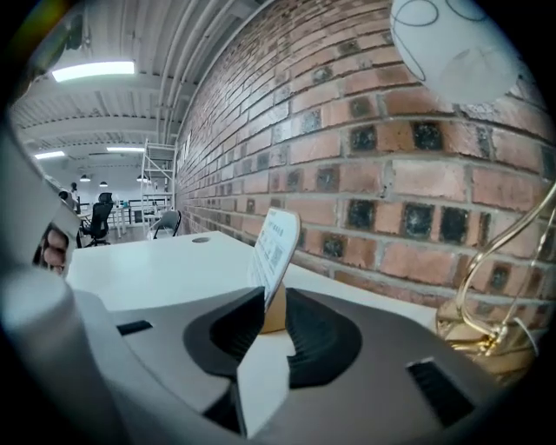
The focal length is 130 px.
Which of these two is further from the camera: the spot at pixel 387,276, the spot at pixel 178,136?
spot at pixel 178,136
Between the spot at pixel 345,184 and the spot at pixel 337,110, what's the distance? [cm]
14.1
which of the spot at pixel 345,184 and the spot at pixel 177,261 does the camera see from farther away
spot at pixel 177,261
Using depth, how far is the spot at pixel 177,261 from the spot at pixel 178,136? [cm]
336.3
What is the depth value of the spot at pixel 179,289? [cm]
16.9
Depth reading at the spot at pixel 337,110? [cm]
18.3
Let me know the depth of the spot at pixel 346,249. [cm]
20.5
